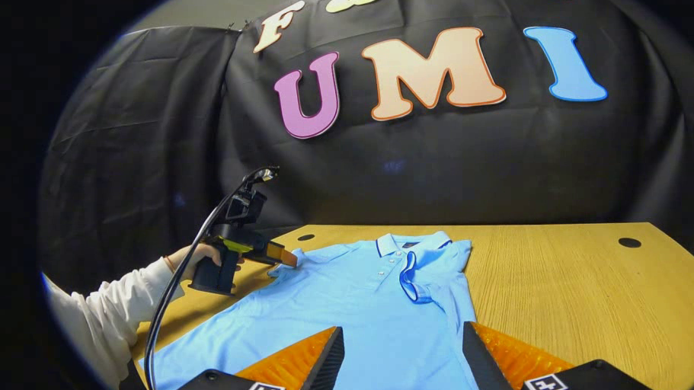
> Give me the range from the camera to the shirt at <371, 309>. Answer in cm.
29.7cm
> the depth at the table at <584, 302>? Answer in cm.
16.2cm
> Which of these two is further from the camera: the spot at pixel <543, 172>, the spot at pixel <291, 378>?
The spot at pixel <543, 172>
> need distance the spot at pixel <423, 333> to the table at <584, 302>
Answer in cm.
21.9cm
> What's the z-distance of the spot at pixel <394, 335> from the camera? Answer in cm.
23.3cm
> Next: depth of the spot at pixel <303, 78> minus depth of the spot at pixel <583, 325>. Answer in cm.
60.6cm
> Need depth of the spot at pixel <340, 142> from the camera. Answer in cm.
72.3cm
